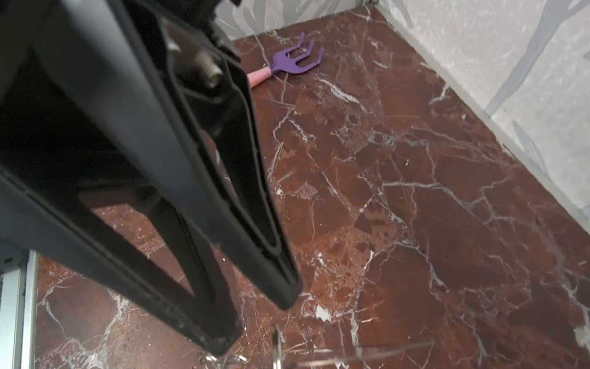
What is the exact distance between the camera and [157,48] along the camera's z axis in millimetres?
69

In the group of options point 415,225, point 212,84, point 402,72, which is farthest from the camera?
point 402,72

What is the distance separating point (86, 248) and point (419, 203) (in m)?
0.437

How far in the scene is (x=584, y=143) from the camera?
446 millimetres

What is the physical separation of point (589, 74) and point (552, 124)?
0.071 meters

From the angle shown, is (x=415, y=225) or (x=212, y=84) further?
(x=415, y=225)

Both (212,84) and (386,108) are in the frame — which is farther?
(386,108)

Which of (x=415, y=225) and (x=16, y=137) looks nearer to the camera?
(x=16, y=137)

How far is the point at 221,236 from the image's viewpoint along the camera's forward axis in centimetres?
7.1

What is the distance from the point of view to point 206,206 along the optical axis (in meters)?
0.069

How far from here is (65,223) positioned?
0.237ft

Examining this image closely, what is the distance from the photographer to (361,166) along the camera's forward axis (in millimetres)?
478

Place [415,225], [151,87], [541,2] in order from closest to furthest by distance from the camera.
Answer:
[151,87] < [415,225] < [541,2]

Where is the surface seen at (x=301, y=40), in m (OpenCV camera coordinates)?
(0.010, -0.271, 0.646)

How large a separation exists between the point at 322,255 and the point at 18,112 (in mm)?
359

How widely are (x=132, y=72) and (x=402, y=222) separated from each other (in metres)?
0.414

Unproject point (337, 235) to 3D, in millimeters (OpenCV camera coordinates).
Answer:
(56, 67, 414)

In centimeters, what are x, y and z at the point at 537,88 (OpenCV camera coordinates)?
(35.5, -12.9, 48.6)

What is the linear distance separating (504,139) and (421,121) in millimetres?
137

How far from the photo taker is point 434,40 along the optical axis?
639 millimetres

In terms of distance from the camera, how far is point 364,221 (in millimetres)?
426

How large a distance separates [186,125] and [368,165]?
43.2cm

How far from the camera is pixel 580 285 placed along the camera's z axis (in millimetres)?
386
